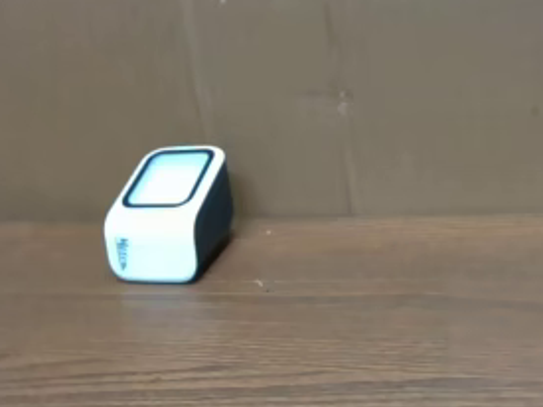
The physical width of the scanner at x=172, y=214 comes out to 12 centimeters.
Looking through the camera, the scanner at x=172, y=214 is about 55 centimeters away.
